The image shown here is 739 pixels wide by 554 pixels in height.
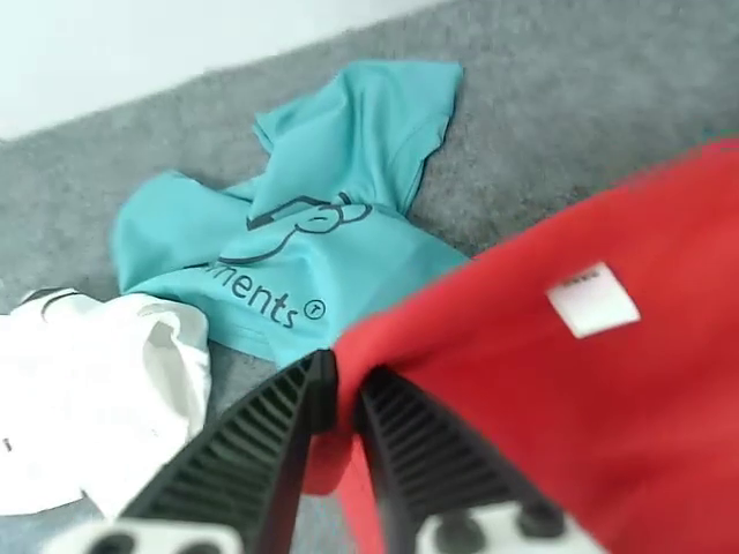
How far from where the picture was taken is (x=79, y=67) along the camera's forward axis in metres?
0.364

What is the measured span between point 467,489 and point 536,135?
29.5cm

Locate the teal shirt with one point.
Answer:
[311,208]

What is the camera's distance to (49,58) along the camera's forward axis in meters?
0.352

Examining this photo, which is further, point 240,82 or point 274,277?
point 240,82

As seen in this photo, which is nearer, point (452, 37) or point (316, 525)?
point (316, 525)

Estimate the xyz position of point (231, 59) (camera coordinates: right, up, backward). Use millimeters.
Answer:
(-100, 161, -384)

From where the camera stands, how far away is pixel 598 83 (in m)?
0.337

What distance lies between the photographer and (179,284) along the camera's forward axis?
310 millimetres

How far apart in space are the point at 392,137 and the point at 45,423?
25.9cm

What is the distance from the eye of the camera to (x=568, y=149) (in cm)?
32.8

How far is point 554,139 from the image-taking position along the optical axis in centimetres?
33.2

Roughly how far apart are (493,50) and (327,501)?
12.12 inches

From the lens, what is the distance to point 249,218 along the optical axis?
1.081ft

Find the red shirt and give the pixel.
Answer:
(579, 403)

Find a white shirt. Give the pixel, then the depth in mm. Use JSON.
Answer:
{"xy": [92, 394], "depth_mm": 289}

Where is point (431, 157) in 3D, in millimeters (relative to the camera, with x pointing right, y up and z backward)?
(42, 80, -343)

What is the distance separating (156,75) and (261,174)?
0.126 m

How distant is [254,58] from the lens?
0.387 metres

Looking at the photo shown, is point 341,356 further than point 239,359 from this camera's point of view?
No
